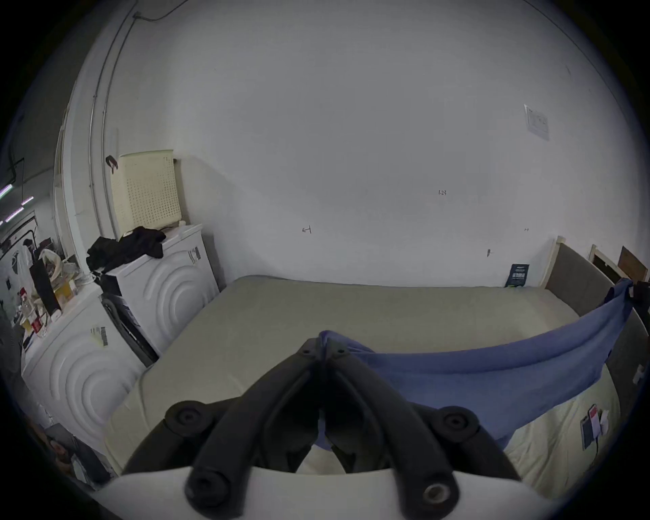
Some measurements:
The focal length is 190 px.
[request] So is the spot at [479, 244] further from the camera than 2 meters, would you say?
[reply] No.
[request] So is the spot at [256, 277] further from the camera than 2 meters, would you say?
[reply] No.
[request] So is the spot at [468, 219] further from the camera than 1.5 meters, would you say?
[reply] No.
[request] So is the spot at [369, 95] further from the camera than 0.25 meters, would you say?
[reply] Yes.
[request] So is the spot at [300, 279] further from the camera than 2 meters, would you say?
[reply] No.
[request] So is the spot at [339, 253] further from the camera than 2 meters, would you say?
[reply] No.
